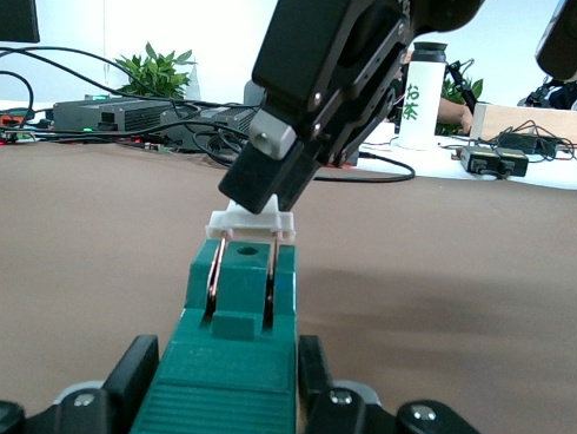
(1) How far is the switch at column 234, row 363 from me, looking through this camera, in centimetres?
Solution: about 14.3 cm
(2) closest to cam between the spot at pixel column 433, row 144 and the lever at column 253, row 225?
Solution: the lever at column 253, row 225
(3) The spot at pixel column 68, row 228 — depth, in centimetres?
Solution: about 33.1 cm
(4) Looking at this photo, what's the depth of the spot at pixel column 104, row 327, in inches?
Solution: about 8.4 in
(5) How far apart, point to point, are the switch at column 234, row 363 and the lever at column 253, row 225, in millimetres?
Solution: about 74 mm
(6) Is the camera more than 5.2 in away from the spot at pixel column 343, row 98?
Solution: yes
